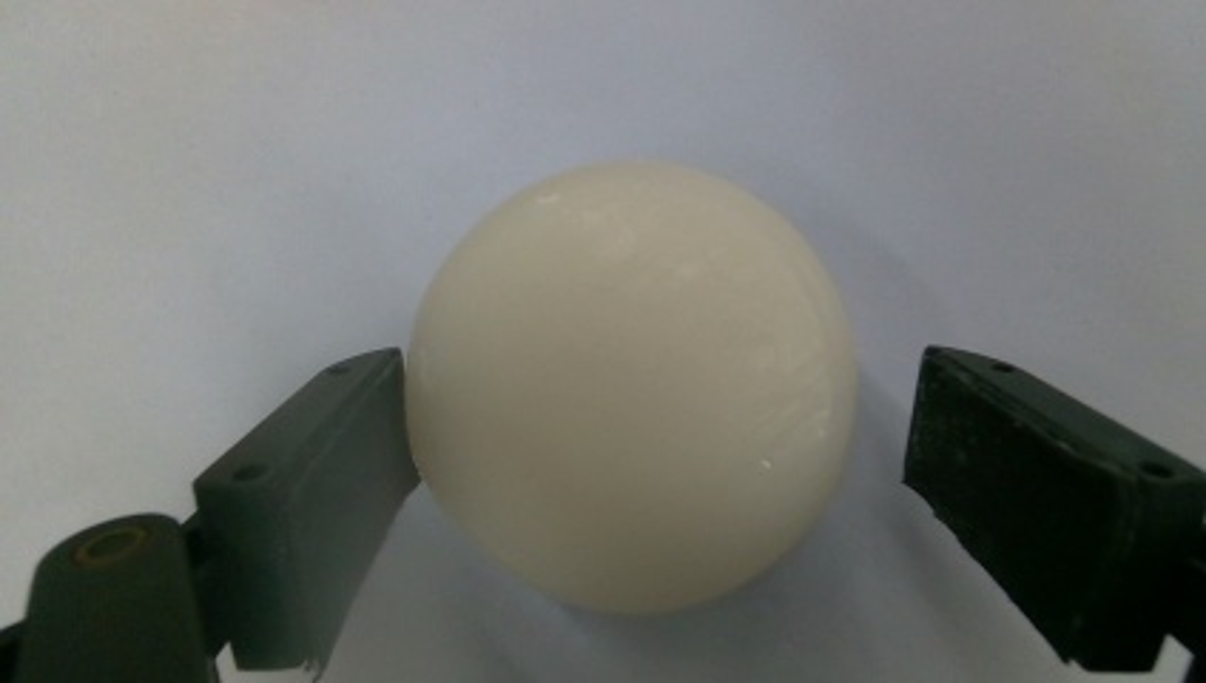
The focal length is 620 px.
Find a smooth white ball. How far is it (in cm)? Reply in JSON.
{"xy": [630, 374], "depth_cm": 8.6}
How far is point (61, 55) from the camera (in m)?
0.137
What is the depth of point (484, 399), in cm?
8.8
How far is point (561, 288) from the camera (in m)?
0.088
